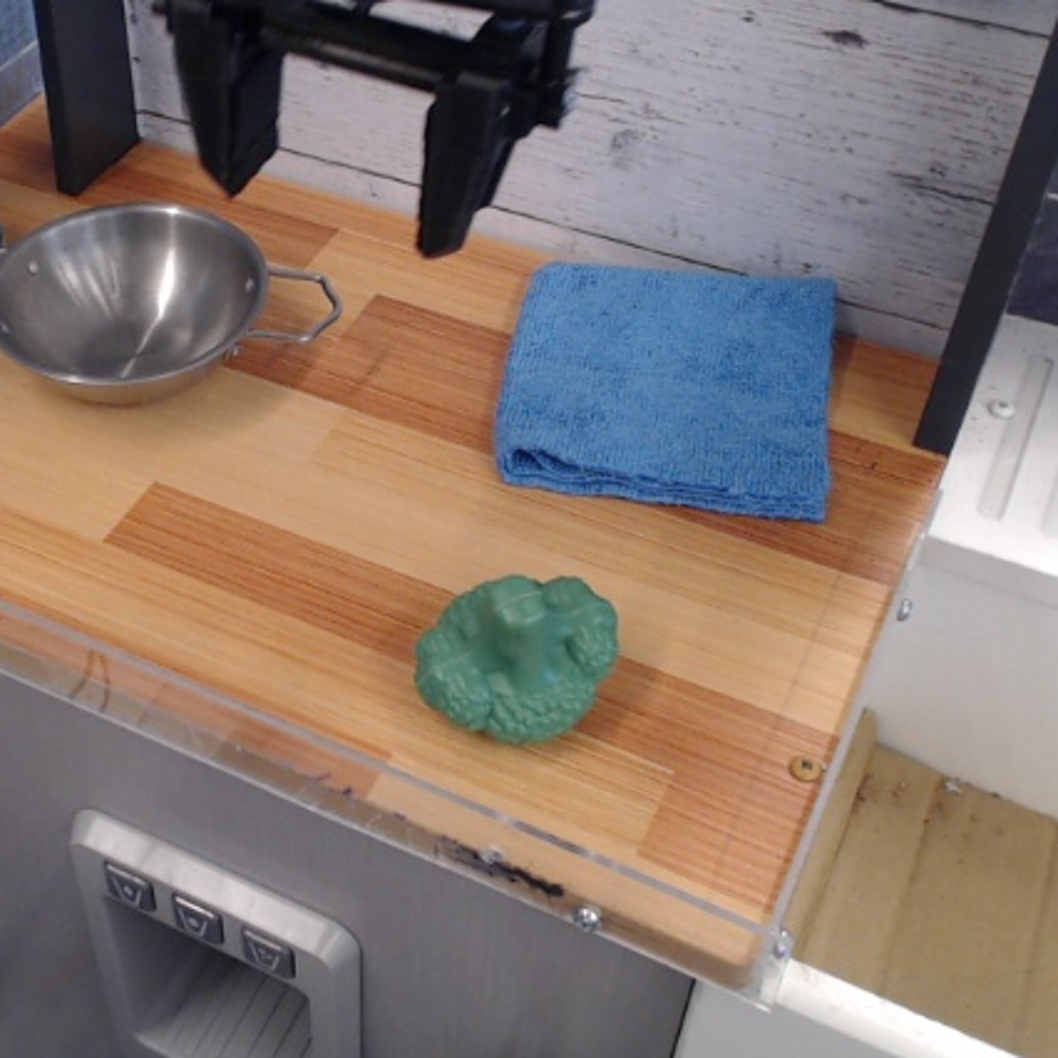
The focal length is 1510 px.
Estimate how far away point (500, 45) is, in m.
0.316
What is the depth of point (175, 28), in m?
0.340
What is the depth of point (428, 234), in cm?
35.1
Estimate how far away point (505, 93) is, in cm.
31.8
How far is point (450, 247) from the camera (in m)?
0.351
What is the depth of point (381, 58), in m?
0.332
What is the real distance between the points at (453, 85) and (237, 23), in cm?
5.5
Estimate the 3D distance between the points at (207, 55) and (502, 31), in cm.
6.8
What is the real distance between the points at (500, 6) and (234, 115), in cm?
7.6
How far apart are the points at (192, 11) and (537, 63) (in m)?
0.078
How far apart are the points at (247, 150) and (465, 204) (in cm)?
6.2
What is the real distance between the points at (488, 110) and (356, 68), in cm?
3.6
